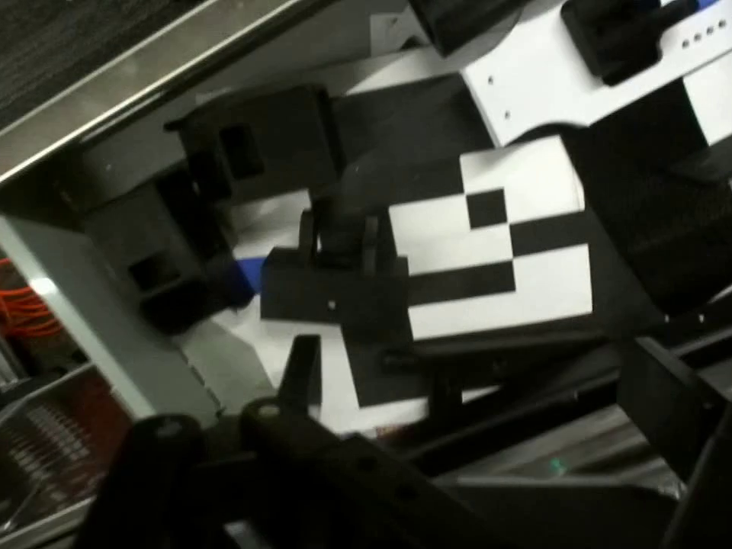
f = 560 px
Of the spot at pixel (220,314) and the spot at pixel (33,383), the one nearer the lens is the spot at pixel (220,314).
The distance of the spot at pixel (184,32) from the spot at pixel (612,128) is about 8.2 inches.
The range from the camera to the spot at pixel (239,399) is 13.9 inches.
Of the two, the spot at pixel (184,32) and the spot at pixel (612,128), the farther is the spot at pixel (612,128).
